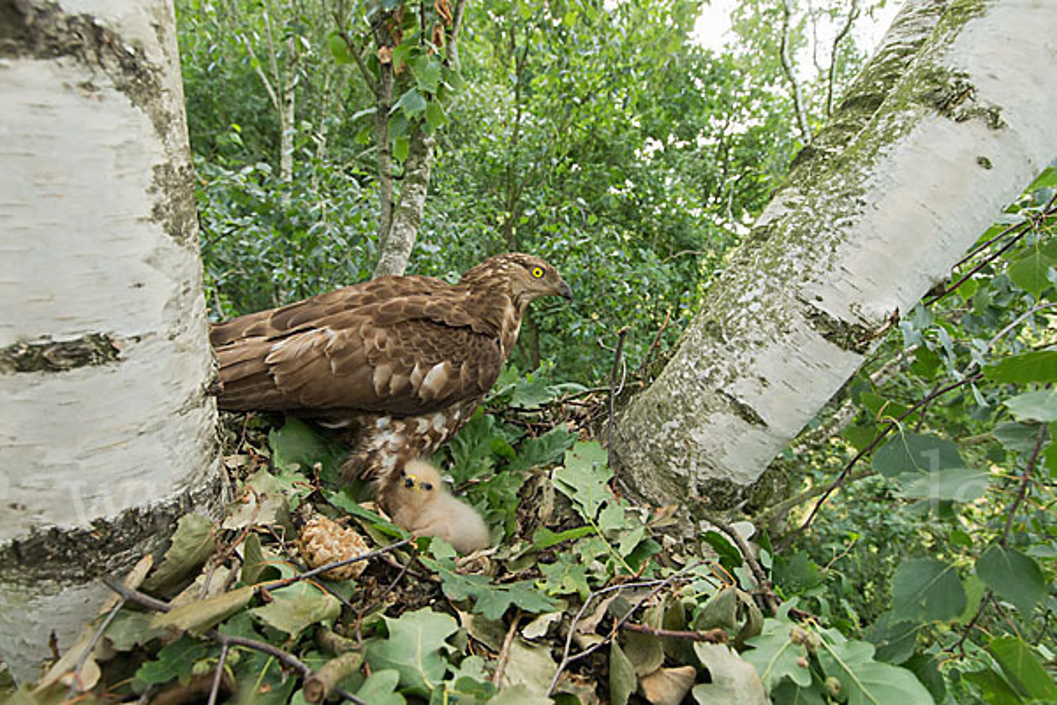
farther one between the green leaf near 490,591 and the spot at 39,409: The green leaf near 490,591.
farther target (the spot at 92,448, the brown hawk near 383,358): The brown hawk near 383,358.
direct distance the spot at 155,393–the green leaf near 490,591: 28.7 centimetres.
the spot at 155,393 camera depth: 41.3 centimetres.
d(the brown hawk near 383,358, the spot at 62,335): 45.1 centimetres.
distance camera to the spot at 62,335: 36.9 centimetres.
